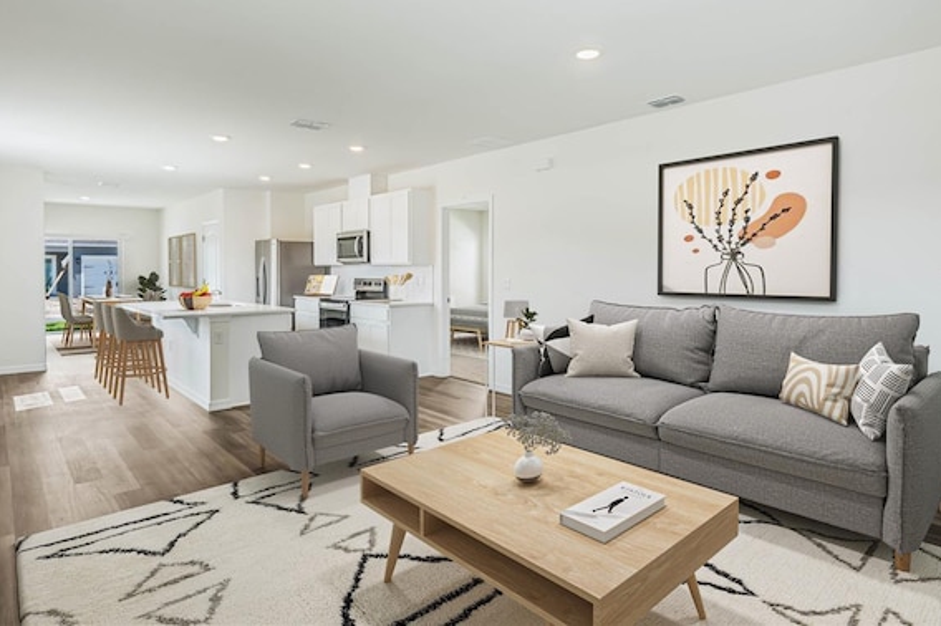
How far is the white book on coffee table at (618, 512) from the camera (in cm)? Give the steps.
Opposite edges: (559, 521), (664, 498)
Real size ≈ 35.8 cm
Size in the image = √((664 − 559)² + (521 − 498)²) = 107 px
Focal length ≈ 560 px
Distance = focal length × real size / size in the image = 560 × 35.8 / 107 = 187.4 cm
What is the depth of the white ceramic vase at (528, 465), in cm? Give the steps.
Opposite edges: (528, 450), (528, 484)
Real size ≈ 12.9 cm
Size in the image = 484 − 450 = 34 px
Distance = focal length × real size / size in the image = 560 × 12.9 / 34 = 212.5 cm
